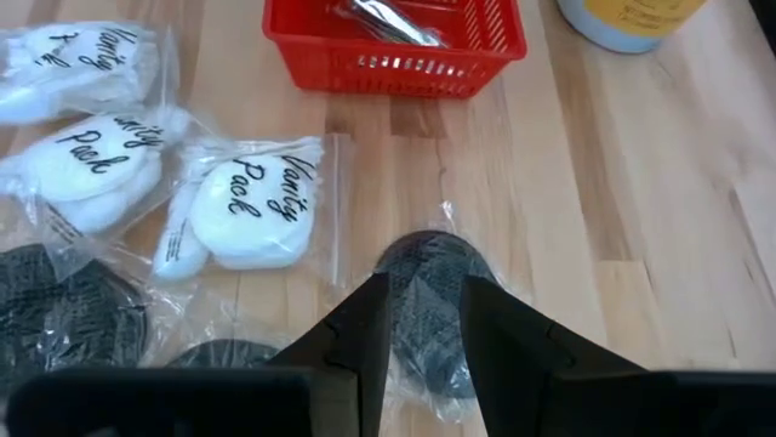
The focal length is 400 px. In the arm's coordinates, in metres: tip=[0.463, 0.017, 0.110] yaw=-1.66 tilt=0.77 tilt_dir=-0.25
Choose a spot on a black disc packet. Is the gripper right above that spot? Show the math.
Black disc packet: at (426, 285)
Going straight down, the gripper lands at: (375, 337)
Offset right in the picture ≈ 0.027 m
Offset up in the picture ≈ 0.027 m
Picture right, in the arm's axes = (cos(yaw), sin(yaw)) = (cos(-1.66), sin(-1.66)) = (-0.089, -0.996)
Picture up, in the arm's axes = (-sin(yaw), cos(yaw)) = (0.996, -0.089)
Move = offset right × picture right + offset up × picture up = 0.027 × (-0.089, -0.996) + 0.027 × (0.996, -0.089) = (0.024, -0.029) m
Goal = tip + move = (0.463, 0.017) + (0.024, -0.029) = (0.487, -0.012) m
Length of the move = √(0.024² + (-0.029)²) = 0.038 m
Lined up (within 0.02 m)? 0.038 ≥ 0.02, so no
